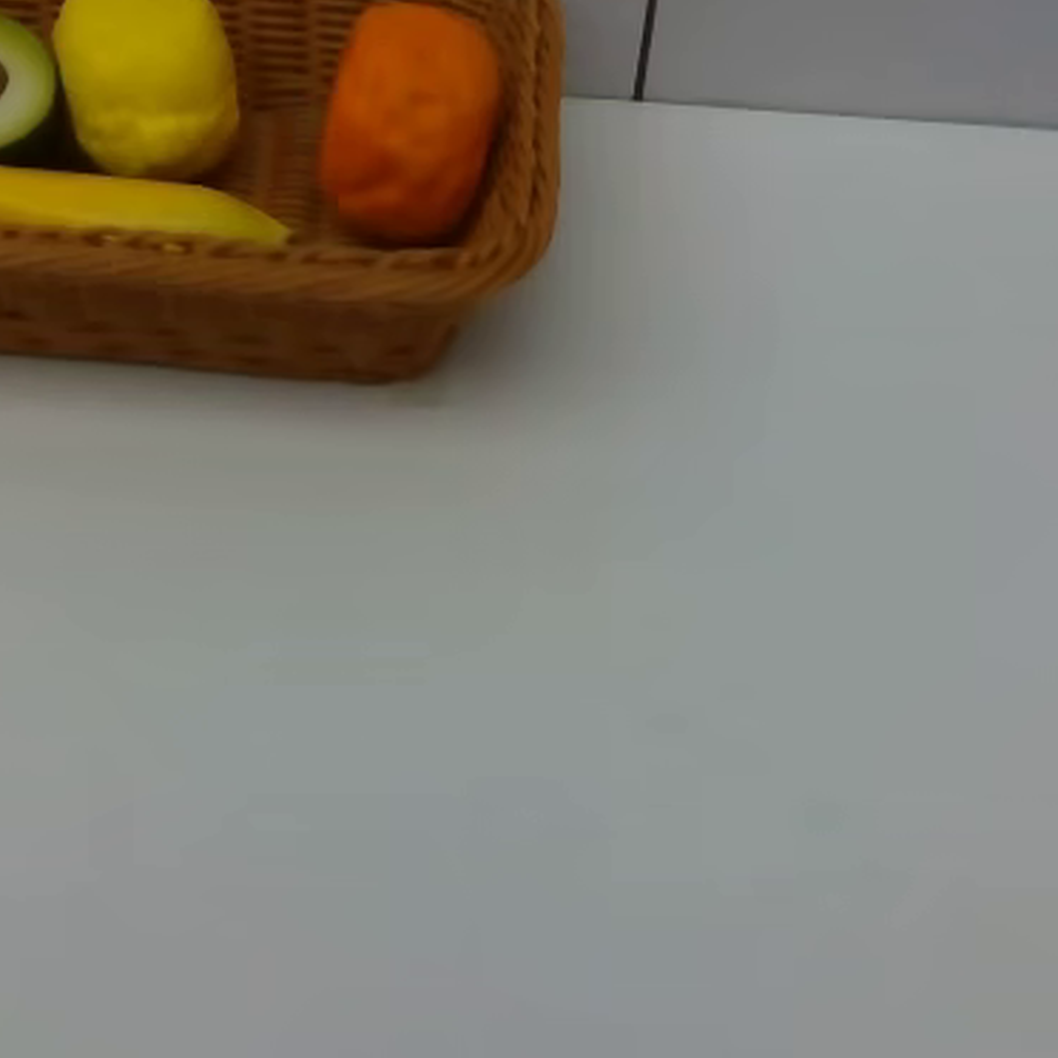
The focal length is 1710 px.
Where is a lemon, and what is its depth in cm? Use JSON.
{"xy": [140, 38], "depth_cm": 55.2}
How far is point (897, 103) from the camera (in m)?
0.675
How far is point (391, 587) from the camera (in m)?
0.501
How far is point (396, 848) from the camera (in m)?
0.439
